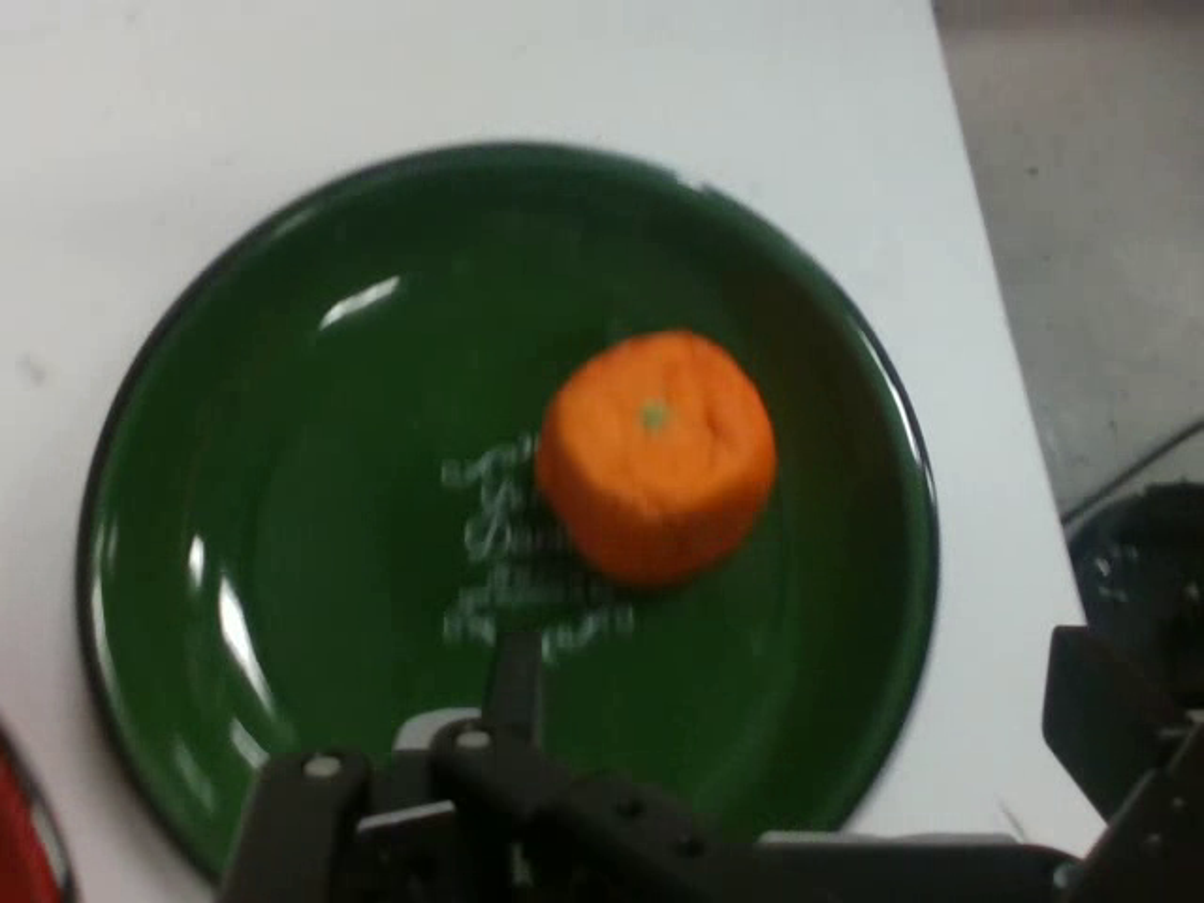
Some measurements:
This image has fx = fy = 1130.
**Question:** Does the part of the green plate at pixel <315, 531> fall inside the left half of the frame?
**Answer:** Yes.

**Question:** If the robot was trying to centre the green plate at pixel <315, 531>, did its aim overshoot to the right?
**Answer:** Yes.

